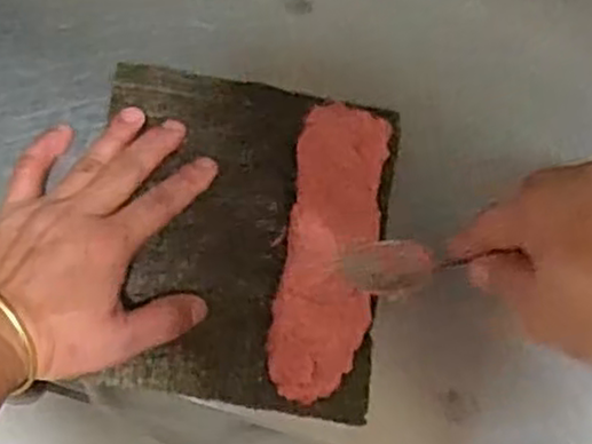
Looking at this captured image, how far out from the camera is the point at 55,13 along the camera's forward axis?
0.542 m

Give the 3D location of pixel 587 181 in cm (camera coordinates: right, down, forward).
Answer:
(12.8, -1.8, 37.5)

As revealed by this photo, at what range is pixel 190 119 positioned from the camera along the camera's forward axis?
20.36 inches

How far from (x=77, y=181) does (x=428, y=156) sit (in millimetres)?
224

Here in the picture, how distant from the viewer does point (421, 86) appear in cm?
55.7

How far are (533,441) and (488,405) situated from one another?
3.3 centimetres

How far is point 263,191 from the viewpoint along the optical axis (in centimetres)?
51.1

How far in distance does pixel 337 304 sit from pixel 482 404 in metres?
0.107

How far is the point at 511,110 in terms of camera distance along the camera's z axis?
55.8cm

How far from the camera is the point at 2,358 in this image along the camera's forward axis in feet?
1.366

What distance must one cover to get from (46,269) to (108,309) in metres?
0.040

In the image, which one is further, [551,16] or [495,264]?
[551,16]

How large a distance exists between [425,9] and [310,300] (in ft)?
0.725

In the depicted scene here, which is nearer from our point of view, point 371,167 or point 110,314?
point 110,314

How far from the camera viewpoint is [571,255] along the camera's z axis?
0.358m

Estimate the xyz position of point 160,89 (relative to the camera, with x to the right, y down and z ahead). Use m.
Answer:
(-0.086, -0.084, 0.517)

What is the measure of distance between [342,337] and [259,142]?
0.132m

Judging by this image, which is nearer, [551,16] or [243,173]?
[243,173]

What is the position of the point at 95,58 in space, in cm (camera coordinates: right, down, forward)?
(-13.1, -10.7, 53.4)

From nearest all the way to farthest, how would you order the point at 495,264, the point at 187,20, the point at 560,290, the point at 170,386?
1. the point at 560,290
2. the point at 495,264
3. the point at 170,386
4. the point at 187,20

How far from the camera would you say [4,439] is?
1.187 m

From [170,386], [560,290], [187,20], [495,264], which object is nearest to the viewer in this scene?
[560,290]

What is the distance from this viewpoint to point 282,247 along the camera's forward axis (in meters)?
0.503
